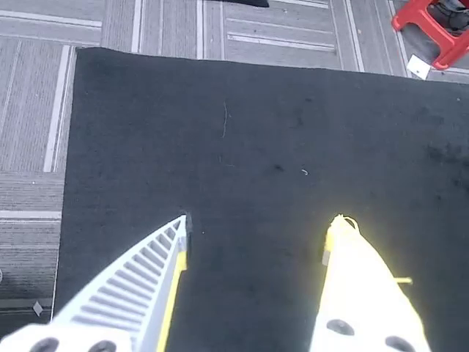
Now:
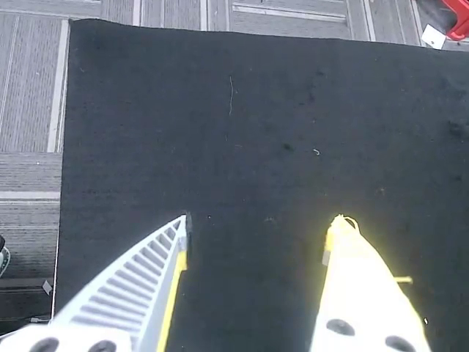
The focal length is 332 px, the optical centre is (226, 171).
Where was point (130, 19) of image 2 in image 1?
[129, 45]
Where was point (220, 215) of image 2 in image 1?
[215, 231]
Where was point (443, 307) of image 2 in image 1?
[428, 322]
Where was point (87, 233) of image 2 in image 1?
[86, 247]
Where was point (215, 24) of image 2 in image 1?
[210, 51]
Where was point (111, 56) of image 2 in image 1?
[114, 81]
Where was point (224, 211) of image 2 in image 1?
[218, 227]
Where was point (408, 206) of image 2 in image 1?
[392, 224]
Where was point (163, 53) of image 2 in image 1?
[162, 79]
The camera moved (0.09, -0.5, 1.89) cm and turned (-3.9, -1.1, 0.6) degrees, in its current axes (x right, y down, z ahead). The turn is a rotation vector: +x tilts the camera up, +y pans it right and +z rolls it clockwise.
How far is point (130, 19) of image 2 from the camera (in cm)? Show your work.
Same point in image 1: (129, 45)
Lens distortion: small
Without the rotation = (129, 45) rotated by (3.9, 1.1, -0.6) degrees = (132, 20)
Parallax in x = 132 − 130 = 2 px, too small to triangulate
Depth ≈ 101.8 cm
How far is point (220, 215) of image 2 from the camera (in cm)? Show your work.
Same point in image 1: (215, 231)
Lens distortion: small
Without the rotation = (215, 231) rotated by (3.9, 1.1, -0.6) degrees = (222, 208)
Parallax in y = 208 − 215 = -7 px, too small to triangulate
Depth ≈ 31.3 cm
